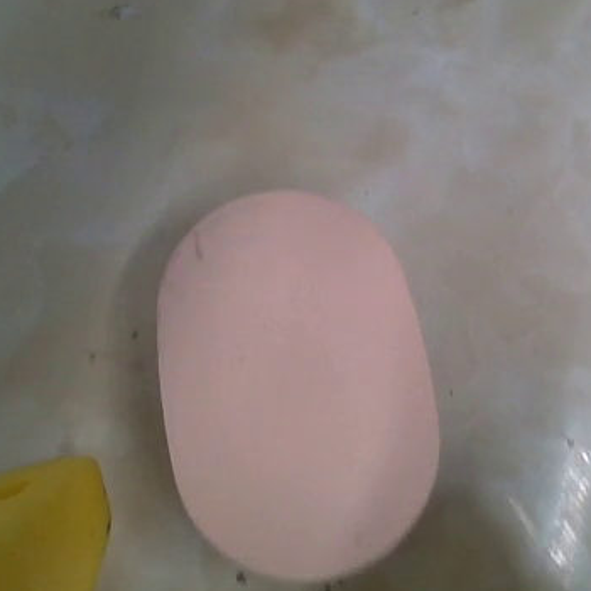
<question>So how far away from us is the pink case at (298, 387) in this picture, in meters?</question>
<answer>0.097</answer>
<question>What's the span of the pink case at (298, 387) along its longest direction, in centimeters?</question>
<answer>5.8</answer>
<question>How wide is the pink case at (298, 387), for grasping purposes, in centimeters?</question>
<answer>3.9</answer>
